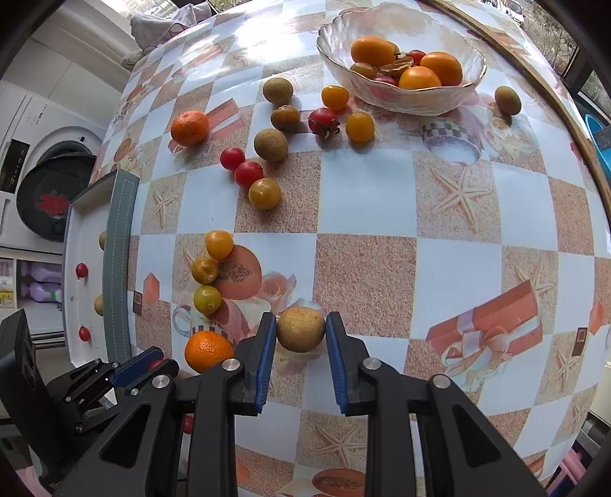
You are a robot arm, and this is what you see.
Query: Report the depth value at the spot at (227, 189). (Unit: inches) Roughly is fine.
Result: 7 inches.
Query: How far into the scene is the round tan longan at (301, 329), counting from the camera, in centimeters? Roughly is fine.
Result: 12 centimeters.
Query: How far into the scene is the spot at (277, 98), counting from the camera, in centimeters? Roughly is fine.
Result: 16 centimeters.
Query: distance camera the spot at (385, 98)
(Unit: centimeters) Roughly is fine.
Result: 12 centimeters.
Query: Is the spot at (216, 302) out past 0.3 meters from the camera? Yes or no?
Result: No.
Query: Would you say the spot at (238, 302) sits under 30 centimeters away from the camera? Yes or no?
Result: Yes.
